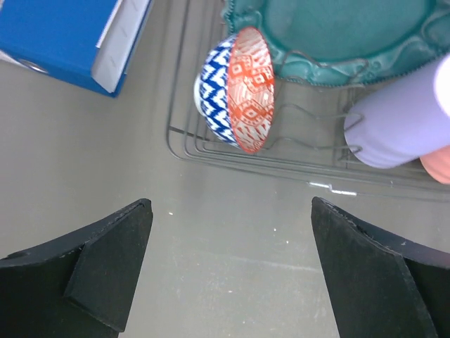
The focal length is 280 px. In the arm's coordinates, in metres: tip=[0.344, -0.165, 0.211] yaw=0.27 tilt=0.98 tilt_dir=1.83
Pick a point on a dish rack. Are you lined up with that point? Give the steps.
Dish rack: pixel (305, 149)
Where the gripper would land if it went straight down: (229, 202)
Offset right in the picture ≈ 0.095 m
Offset up in the picture ≈ 0.066 m
Picture right, in the arm's axes = (cos(yaw), sin(yaw)) = (cos(0.27), sin(0.27)) = (0.964, 0.267)
Picture up, in the arm's axes = (-sin(yaw), cos(yaw)) = (-0.267, 0.964)
Move = offset right × picture right + offset up × picture up = 0.095 × (0.964, 0.267) + 0.066 × (-0.267, 0.964) = (0.074, 0.089) m
Goal = tip + move = (0.344, -0.165) + (0.074, 0.089) = (0.418, -0.076) m
Length of the move = √(0.074² + 0.089²) = 0.116 m
Lined up (within 0.02 m)? 0.116 ≥ 0.02, so no
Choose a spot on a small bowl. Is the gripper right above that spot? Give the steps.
Small bowl: pixel (214, 70)
Where the gripper would land if it went straight down: (229, 202)
Offset right in the picture ≈ -0.012 m
Offset up in the picture ≈ 0.109 m
Picture right, in the arm's axes = (cos(yaw), sin(yaw)) = (cos(0.27), sin(0.27)) = (0.964, 0.267)
Picture up, in the arm's axes = (-sin(yaw), cos(yaw)) = (-0.267, 0.964)
Move = offset right × picture right + offset up × picture up = -0.012 × (0.964, 0.267) + 0.109 × (-0.267, 0.964) = (-0.041, 0.102) m
Goal = tip + move = (0.344, -0.165) + (-0.041, 0.102) = (0.303, -0.063) m
Length of the move = √((-0.041)² + 0.102²) = 0.110 m
Lined up (within 0.02 m)? 0.110 ≥ 0.02, so no
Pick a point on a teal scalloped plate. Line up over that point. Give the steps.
Teal scalloped plate: pixel (352, 41)
Where the gripper would land if it went straight down: (229, 202)
Offset right in the picture ≈ 0.121 m
Offset up in the picture ≈ 0.155 m
Picture right, in the arm's axes = (cos(yaw), sin(yaw)) = (cos(0.27), sin(0.27)) = (0.964, 0.267)
Picture up, in the arm's axes = (-sin(yaw), cos(yaw)) = (-0.267, 0.964)
Move = offset right × picture right + offset up × picture up = 0.121 × (0.964, 0.267) + 0.155 × (-0.267, 0.964) = (0.075, 0.182) m
Goal = tip + move = (0.344, -0.165) + (0.075, 0.182) = (0.419, 0.017) m
Length of the move = √(0.075² + 0.182²) = 0.197 m
Lined up before the move (within 0.02 m)? 0.197 ≥ 0.02, so no
